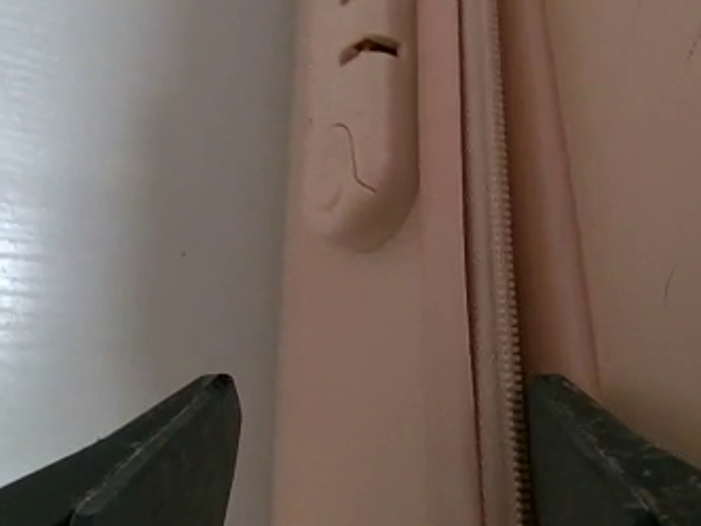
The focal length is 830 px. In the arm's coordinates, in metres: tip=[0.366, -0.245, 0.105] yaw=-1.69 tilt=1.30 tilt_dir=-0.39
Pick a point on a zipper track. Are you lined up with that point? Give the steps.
Zipper track: pixel (497, 349)
Spot straight below the gripper: (370, 383)
Error right in the image: about 0.008 m
Error up in the image: about 0.004 m
Image right, in the arm's axes = (cos(yaw), sin(yaw)) = (cos(-1.69), sin(-1.69)) = (-0.119, -0.993)
Image up, in the arm's axes = (-sin(yaw), cos(yaw)) = (0.993, -0.119)
Move = error right * image right + error up * image up = 0.008 * (-0.119, -0.993) + 0.004 * (0.993, -0.119) = (0.003, -0.008) m
Goal = tip + move = (0.366, -0.245) + (0.003, -0.008) = (0.369, -0.253) m
Distance to move = sqrt(0.003^2 + (-0.008)^2) = 0.009 m
Lined up (within 0.02 m)? 0.009 < 0.02, so yes
